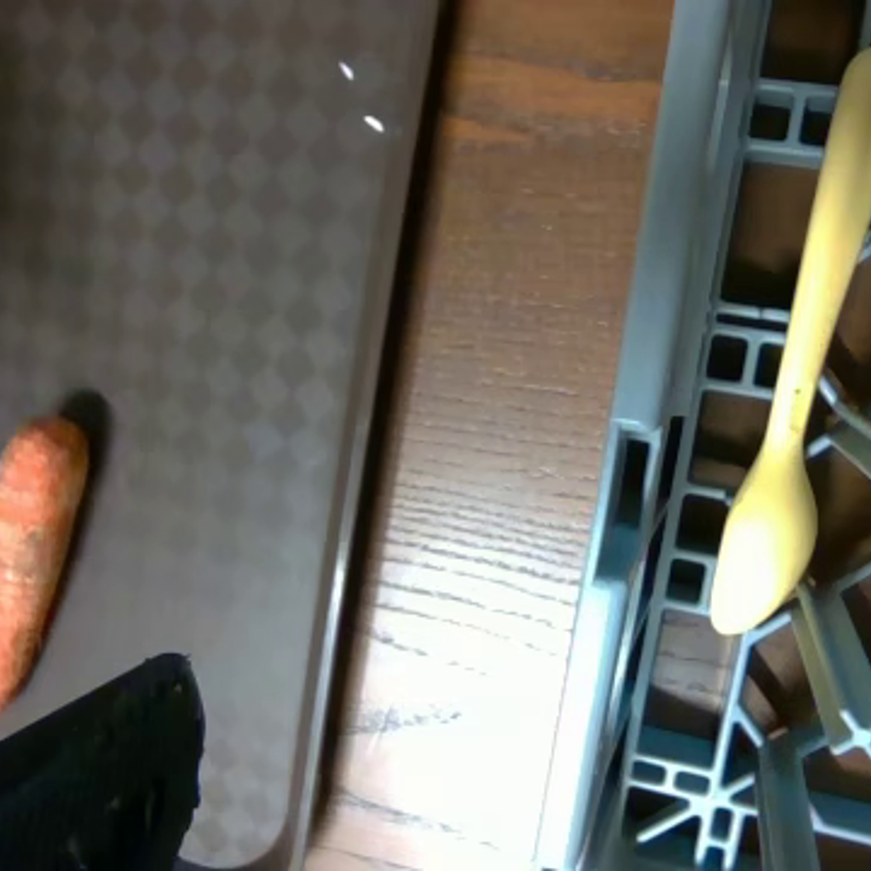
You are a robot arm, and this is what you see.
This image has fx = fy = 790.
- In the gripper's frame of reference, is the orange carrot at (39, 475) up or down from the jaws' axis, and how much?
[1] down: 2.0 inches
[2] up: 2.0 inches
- [1] down: 2.0 inches
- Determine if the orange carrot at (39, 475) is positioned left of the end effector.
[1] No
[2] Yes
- [2] Yes
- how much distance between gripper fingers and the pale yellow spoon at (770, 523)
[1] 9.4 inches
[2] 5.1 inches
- [2] 5.1 inches
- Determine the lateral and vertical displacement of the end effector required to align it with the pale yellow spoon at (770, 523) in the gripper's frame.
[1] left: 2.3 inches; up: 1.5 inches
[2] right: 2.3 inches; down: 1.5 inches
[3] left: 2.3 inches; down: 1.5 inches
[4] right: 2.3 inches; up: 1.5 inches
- [2] right: 2.3 inches; down: 1.5 inches
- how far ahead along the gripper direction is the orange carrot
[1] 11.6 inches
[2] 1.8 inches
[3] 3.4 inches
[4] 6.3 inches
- [4] 6.3 inches
